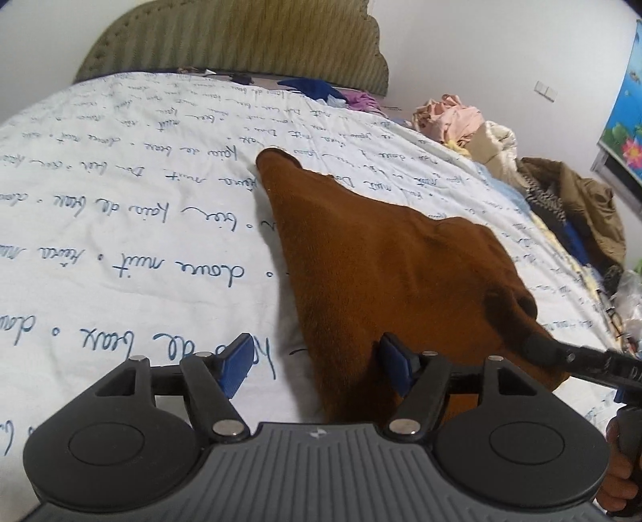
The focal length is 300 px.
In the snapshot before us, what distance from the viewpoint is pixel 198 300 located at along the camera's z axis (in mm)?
182

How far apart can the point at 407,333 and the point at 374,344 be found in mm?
27

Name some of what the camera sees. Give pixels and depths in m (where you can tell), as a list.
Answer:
- small brown garment (381, 261): 0.226 m
- brown coat (578, 201)
- green padded headboard (241, 44): 1.046 m

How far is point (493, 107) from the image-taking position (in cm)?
169.7

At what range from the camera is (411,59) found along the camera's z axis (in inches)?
74.43

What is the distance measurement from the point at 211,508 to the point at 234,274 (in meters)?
0.180

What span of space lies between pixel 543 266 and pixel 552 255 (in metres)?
0.102

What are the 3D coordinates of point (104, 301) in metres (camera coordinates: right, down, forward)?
(-0.133, 0.022, 0.154)

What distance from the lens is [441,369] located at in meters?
0.086

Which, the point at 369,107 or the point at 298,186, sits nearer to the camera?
the point at 298,186

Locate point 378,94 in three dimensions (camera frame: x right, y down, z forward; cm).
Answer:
(48.8, -135.5, 205.2)

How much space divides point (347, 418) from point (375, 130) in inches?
25.42

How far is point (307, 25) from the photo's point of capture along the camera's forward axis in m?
1.191

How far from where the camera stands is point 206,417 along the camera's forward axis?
0.062 m

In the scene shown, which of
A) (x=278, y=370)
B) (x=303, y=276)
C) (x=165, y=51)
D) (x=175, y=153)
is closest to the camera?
(x=278, y=370)

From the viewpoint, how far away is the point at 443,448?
2.05 inches

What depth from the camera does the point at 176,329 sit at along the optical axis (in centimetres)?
16.1
